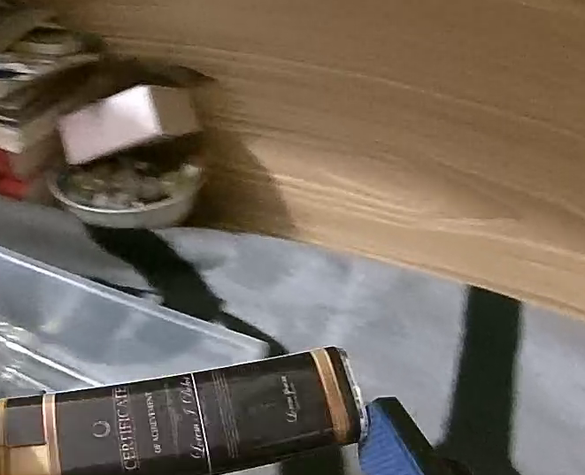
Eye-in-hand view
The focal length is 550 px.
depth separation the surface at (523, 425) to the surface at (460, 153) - 8 cm.
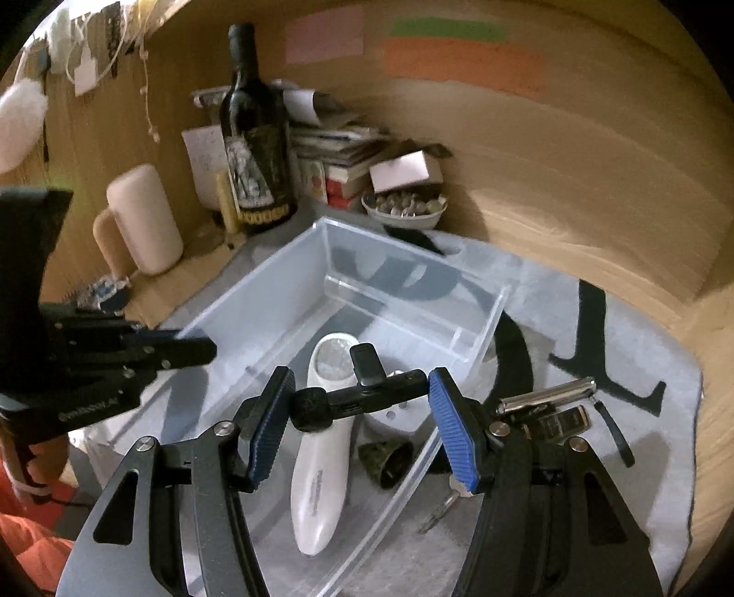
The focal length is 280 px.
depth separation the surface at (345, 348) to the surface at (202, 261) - 16 cm.
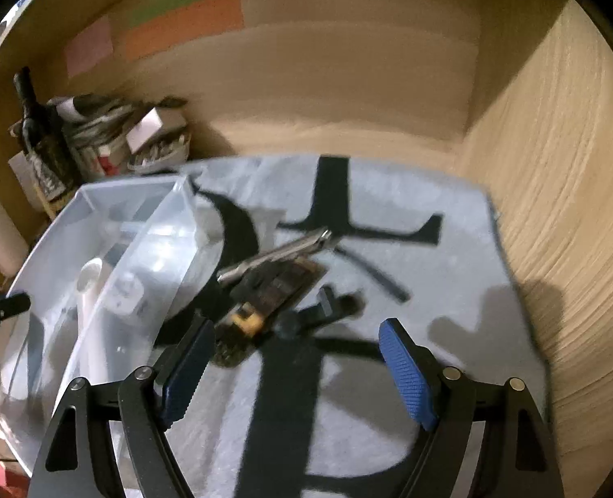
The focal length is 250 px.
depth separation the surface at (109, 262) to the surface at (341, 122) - 11 cm.
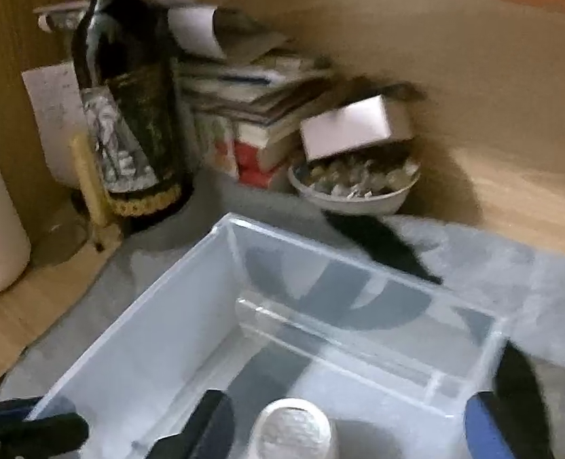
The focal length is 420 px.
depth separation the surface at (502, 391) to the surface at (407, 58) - 12 cm.
